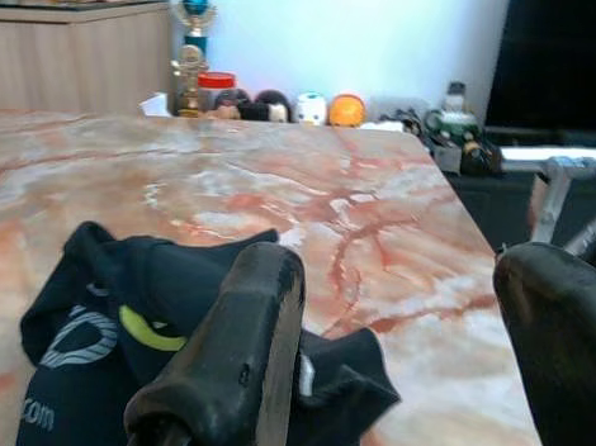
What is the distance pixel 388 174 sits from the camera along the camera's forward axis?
654mm

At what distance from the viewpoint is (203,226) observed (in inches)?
19.30

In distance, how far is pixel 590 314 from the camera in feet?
0.224

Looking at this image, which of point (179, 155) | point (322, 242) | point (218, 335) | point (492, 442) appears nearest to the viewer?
point (218, 335)

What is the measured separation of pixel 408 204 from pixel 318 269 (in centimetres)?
18.3

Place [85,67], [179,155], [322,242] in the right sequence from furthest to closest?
1. [85,67]
2. [179,155]
3. [322,242]

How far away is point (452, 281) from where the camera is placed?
41.9 centimetres

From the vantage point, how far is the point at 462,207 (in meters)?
0.570

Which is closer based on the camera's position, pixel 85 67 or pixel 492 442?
pixel 492 442

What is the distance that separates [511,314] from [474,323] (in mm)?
293

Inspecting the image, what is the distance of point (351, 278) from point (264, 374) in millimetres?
356

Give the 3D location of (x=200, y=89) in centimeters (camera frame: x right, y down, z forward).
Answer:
(-23.9, -33.3, 127.5)

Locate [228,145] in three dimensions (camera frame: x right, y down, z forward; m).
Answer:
(-0.098, -0.112, 0.734)

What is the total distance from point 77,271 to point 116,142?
0.488 meters

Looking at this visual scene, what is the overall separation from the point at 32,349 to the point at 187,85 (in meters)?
1.160

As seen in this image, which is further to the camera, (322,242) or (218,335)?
(322,242)

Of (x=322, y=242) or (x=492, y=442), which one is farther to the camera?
(x=322, y=242)

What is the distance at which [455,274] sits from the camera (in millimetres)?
430

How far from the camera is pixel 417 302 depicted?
0.389 meters

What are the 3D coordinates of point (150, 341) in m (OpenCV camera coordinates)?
(-0.065, 0.052, 0.228)

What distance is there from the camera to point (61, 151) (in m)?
0.679

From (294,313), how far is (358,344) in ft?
0.411

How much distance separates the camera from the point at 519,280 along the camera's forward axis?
0.287 feet
